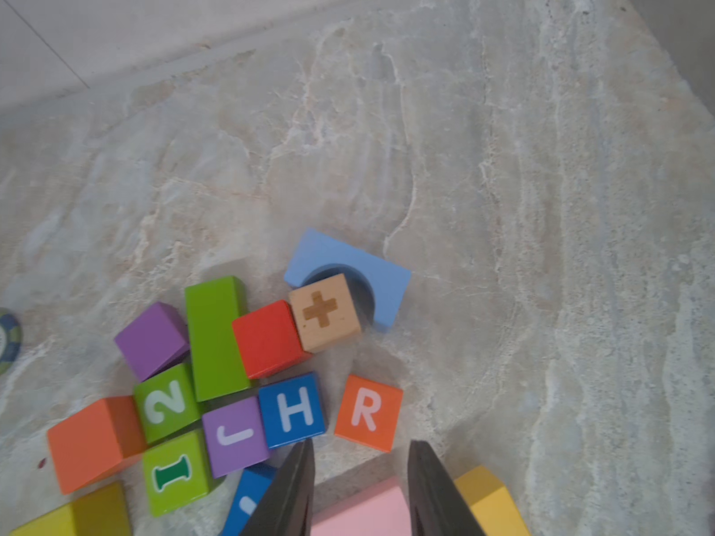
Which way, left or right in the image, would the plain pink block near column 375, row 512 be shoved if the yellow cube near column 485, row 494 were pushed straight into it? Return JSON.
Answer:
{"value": "left"}
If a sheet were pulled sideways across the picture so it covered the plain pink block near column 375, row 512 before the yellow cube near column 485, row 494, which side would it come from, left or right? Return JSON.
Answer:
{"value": "left"}
